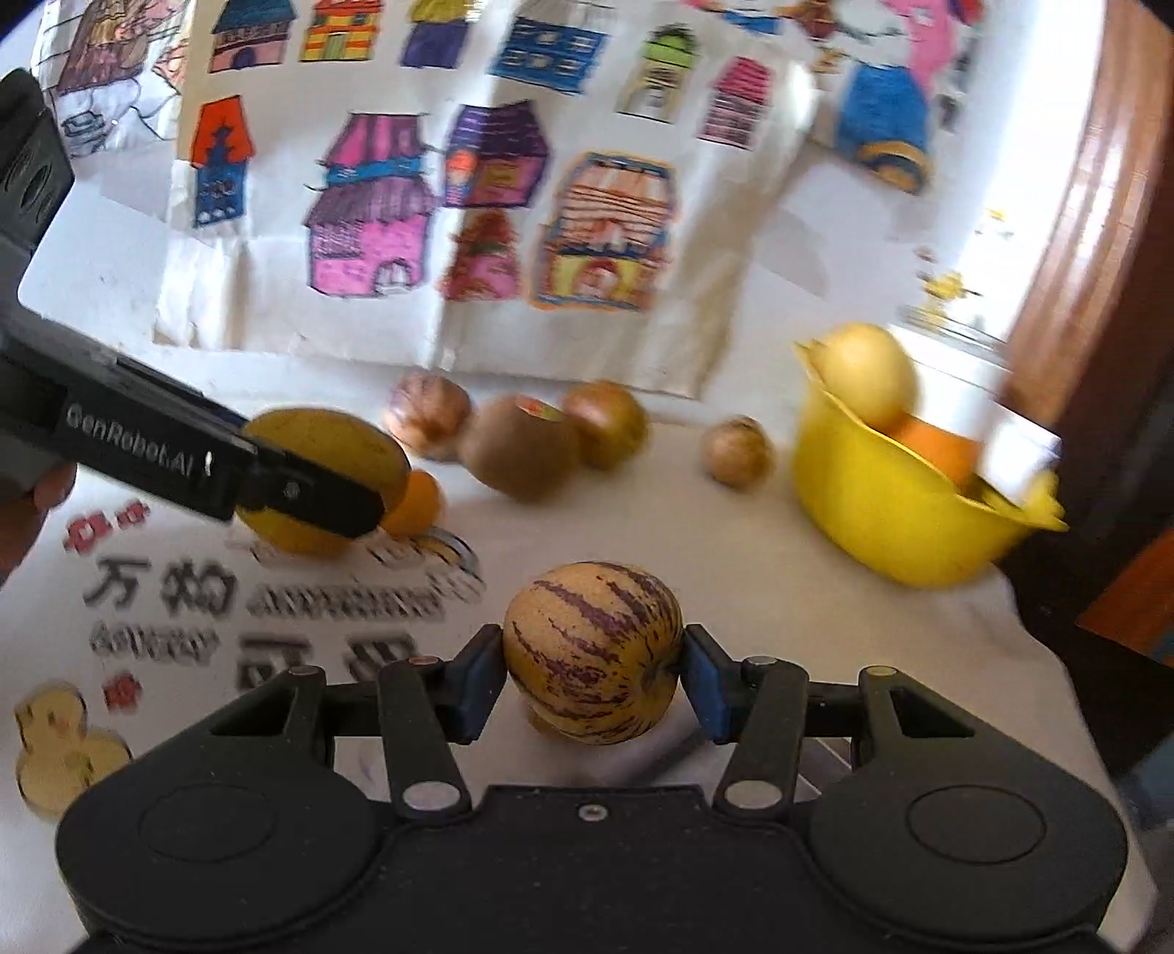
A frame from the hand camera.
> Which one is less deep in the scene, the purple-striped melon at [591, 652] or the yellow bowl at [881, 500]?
The purple-striped melon
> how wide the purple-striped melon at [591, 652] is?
1.7 inches
